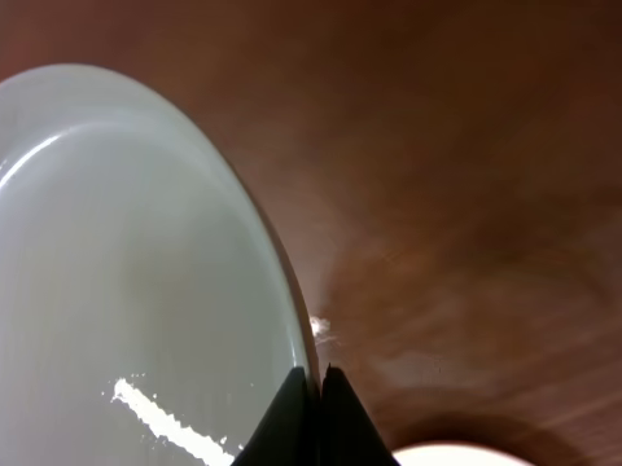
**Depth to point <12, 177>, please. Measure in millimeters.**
It's about 135 millimeters away.

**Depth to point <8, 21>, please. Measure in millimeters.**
It's about 374 millimeters away.

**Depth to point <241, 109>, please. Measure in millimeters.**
It's about 297 millimeters away.

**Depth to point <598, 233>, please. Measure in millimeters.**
It's about 224 millimeters away.

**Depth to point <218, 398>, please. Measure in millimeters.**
It's about 115 millimeters away.

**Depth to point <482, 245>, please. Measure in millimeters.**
It's about 249 millimeters away.

